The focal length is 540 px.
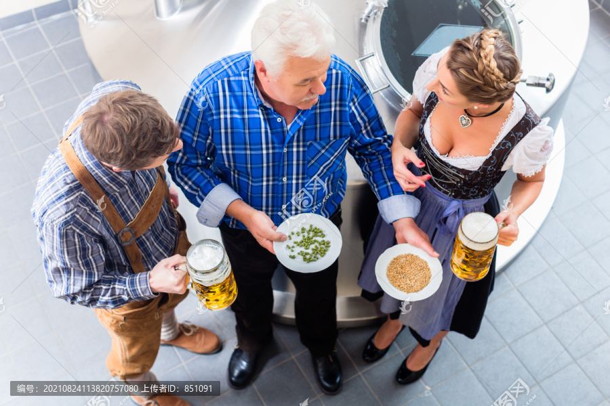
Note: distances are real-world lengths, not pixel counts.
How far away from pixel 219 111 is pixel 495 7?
134 centimetres

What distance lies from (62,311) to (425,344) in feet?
5.34

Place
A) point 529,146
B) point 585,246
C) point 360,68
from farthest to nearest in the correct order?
point 585,246 > point 360,68 > point 529,146

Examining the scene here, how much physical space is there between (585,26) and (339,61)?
1.42 metres

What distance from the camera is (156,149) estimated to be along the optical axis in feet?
4.48

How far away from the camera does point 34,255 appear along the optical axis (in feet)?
8.63

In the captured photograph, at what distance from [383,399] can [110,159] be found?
1551 millimetres

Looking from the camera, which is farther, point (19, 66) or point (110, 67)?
point (19, 66)

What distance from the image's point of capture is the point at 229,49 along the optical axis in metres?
2.21

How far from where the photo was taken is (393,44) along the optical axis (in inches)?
86.0

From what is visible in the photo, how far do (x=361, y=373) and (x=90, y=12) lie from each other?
208cm

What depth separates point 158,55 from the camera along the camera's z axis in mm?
2291

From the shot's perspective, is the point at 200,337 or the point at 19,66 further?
the point at 19,66

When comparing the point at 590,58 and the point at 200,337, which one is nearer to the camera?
the point at 200,337

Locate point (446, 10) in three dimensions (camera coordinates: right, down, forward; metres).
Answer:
(0.59, -0.81, 2.28)

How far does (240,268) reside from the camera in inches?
75.2

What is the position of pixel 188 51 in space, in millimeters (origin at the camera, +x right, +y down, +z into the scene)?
(-481, -627, 2254)

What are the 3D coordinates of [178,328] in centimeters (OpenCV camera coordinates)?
(-54, 54, 234)

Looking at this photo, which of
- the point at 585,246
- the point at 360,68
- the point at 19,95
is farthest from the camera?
the point at 19,95

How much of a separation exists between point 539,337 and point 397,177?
4.16 feet

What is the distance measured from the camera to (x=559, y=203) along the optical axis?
2.79 metres

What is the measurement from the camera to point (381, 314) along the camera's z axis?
7.97 ft

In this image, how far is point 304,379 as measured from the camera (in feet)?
7.63
